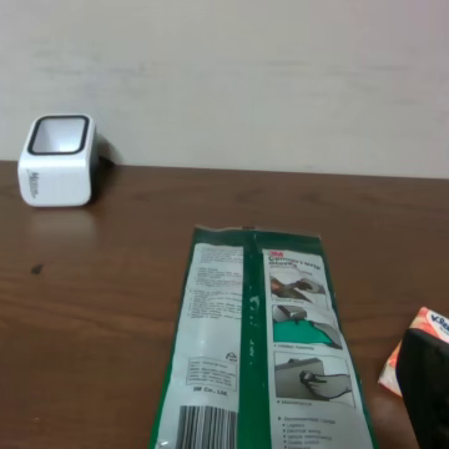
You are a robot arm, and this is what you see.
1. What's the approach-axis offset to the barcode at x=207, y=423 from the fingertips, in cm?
10.1 cm.
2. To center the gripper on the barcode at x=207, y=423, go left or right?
Right.
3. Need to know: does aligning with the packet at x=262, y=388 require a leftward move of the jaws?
Nope.
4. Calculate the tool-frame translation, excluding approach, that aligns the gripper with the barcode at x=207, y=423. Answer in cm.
Right: 1.3 cm / down: 14.2 cm.
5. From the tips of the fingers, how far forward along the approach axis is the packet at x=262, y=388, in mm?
127 mm.
